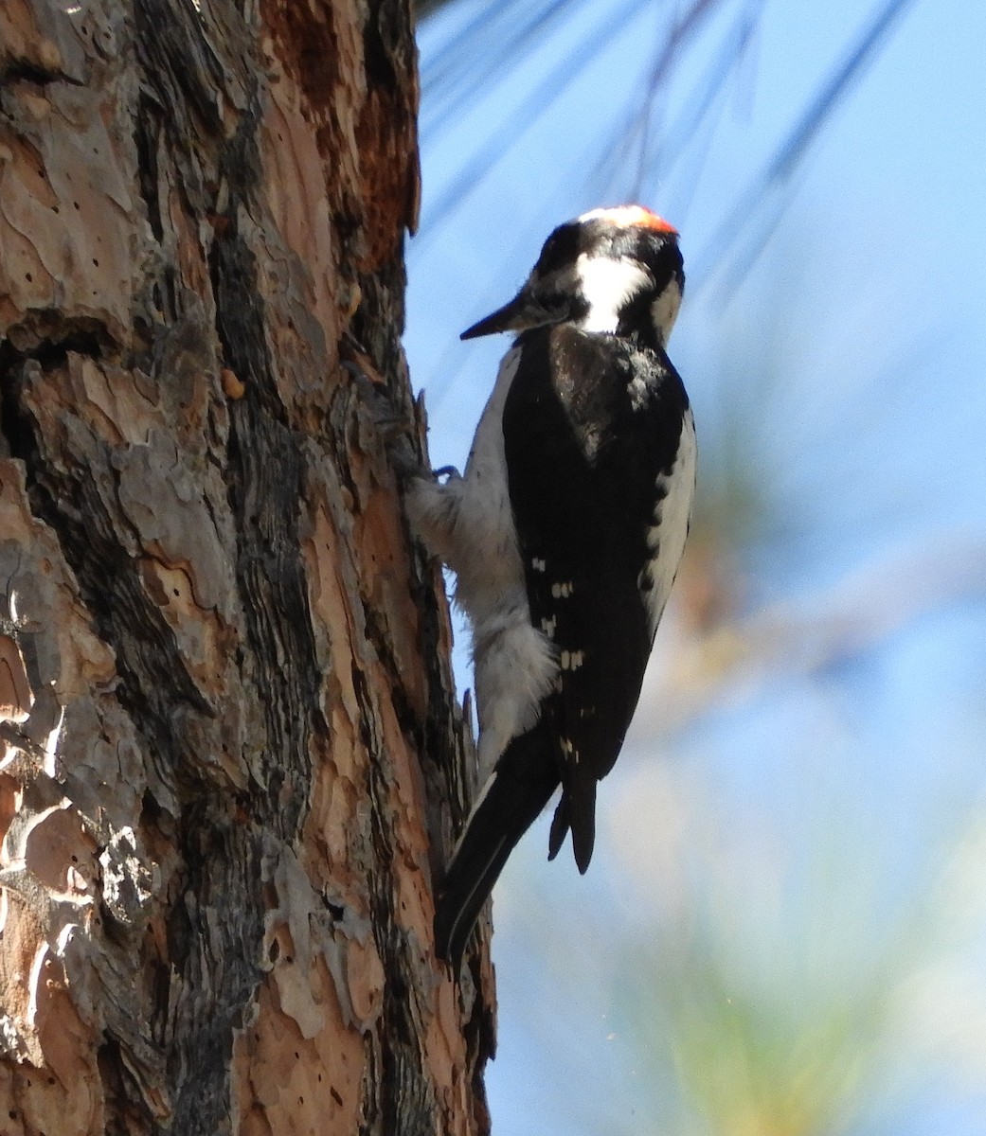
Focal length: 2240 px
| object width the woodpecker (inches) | 3 |
